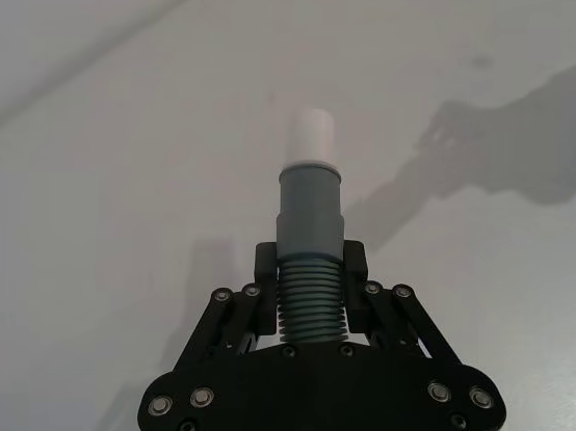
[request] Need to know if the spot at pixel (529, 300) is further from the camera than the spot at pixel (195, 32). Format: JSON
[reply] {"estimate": false}
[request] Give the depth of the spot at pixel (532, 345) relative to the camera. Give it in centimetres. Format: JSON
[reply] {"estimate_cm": 20.5}
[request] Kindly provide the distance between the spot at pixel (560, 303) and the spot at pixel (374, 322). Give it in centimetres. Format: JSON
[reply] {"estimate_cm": 13.9}
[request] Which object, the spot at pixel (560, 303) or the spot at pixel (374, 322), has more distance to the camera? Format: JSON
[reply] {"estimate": "spot at pixel (560, 303)"}
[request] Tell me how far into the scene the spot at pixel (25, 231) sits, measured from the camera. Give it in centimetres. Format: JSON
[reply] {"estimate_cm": 22.3}
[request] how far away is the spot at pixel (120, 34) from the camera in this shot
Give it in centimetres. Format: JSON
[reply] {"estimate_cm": 33.1}
